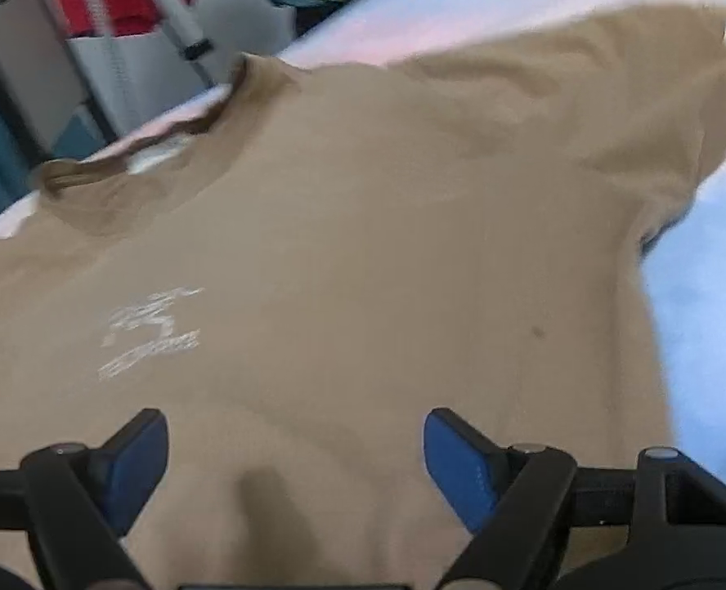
Work out how far the spot at pixel x=156, y=553 is from the camera's viewpoint.
0.197 m
Depth comparison between the spot at pixel x=517, y=27 and the spot at pixel x=257, y=19: which is farther?
the spot at pixel x=257, y=19
Which is nearer to the camera, would you say: the spot at pixel x=236, y=422 or the spot at pixel x=11, y=95?
the spot at pixel x=236, y=422
Camera-to-spot at pixel x=33, y=17 range?
0.963 m
Distance from the spot at pixel x=497, y=540 to the spot at pixel x=156, y=553?
0.169 m
What is the depth value of the spot at pixel x=497, y=540?
0.069 m
